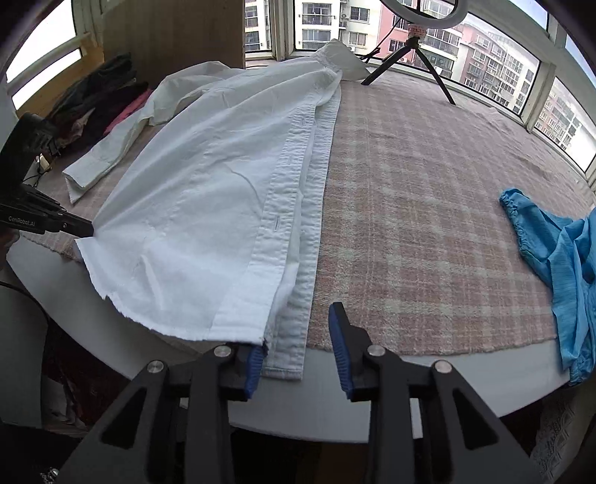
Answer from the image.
### Give me the direct distance from the surface at x=363, y=250 to the surface at x=252, y=245. Measure in centimetres.
about 8.6 cm

### Give me the range from the camera to the surface at x=252, y=245. Measure in centimetres.
about 15.9 cm

### What is the distance between the surface at x=395, y=159 and the surface at x=182, y=91, measured point to point (centimetres)?
about 39.2 cm

### Which of the two, the surface at x=272, y=361 or the surface at x=447, y=174, is further from the camera?
the surface at x=447, y=174

